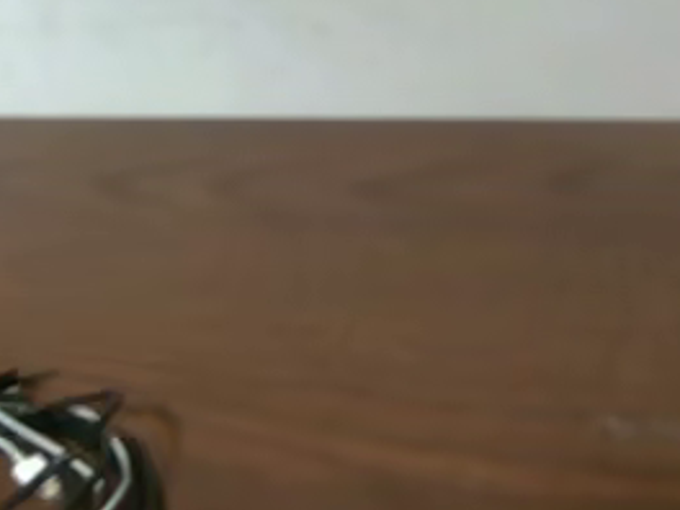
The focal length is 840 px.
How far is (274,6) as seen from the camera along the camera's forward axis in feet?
2.047

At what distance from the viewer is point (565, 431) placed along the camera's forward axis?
0.385 m

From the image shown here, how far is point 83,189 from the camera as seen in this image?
615 millimetres

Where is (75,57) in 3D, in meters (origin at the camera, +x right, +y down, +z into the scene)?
(-0.221, -0.165, 0.688)

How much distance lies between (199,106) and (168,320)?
0.264 meters

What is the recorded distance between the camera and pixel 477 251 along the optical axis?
0.503m

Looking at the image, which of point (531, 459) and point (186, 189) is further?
point (186, 189)

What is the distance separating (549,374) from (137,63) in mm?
435

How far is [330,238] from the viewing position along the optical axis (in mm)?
530

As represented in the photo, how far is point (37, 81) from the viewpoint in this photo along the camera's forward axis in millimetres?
711

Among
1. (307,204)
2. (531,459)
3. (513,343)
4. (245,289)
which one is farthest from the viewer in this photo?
(307,204)

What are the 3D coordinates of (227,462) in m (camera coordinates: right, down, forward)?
(-0.052, 0.095, 0.393)

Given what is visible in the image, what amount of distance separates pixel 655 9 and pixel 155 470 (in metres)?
0.441

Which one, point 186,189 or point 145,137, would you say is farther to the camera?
point 145,137

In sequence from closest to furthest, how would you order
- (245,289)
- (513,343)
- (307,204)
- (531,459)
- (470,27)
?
(531,459) → (513,343) → (245,289) → (307,204) → (470,27)

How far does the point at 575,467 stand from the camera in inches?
14.52

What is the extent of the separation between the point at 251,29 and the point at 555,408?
0.384 m

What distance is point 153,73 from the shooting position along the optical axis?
68.0 cm

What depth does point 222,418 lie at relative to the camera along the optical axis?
0.416m

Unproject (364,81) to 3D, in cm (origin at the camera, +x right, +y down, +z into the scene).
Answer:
(1.9, -13.6, 64.4)

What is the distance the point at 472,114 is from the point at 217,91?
8.15 inches

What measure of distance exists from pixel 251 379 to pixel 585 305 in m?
0.182

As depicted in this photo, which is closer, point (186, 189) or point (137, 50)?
point (186, 189)
